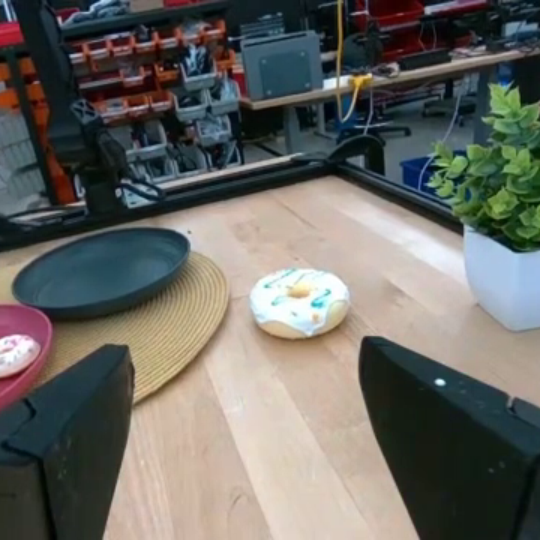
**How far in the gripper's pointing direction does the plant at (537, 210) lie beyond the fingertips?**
0.204 meters more.

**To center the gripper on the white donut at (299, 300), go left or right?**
Right for the white donut at (299, 300).

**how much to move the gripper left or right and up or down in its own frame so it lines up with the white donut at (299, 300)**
Go 0.067 meters right and 0.102 meters down.

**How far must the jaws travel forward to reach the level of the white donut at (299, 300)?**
0.261 meters from the fingertips.

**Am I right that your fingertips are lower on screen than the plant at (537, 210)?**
Yes.

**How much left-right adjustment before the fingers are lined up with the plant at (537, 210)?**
It comes to 0.202 meters right.

